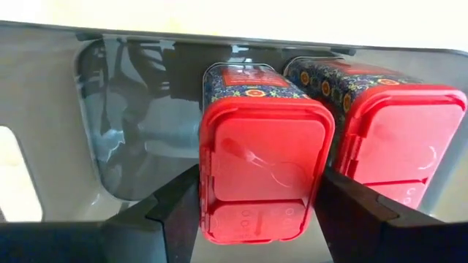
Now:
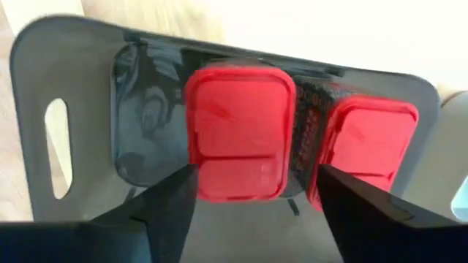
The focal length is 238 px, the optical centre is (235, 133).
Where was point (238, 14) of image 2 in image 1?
out of view
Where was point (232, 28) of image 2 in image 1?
out of view
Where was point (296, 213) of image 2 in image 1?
hidden
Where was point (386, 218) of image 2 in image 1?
on the gripper
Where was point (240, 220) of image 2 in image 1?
hidden
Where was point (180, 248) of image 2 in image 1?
on the gripper
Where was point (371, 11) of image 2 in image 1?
out of view
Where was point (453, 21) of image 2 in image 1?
out of view
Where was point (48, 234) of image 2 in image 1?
on the gripper
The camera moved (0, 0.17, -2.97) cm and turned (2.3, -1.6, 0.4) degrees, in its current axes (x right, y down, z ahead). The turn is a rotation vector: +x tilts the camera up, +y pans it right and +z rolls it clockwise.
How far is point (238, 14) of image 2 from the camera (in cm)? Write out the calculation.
In image 1: out of view, so can't triangulate
Estimated depth ≈ 16.7 cm
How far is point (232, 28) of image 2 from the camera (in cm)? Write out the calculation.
In image 1: out of view, so can't triangulate
Estimated depth ≈ 16.9 cm
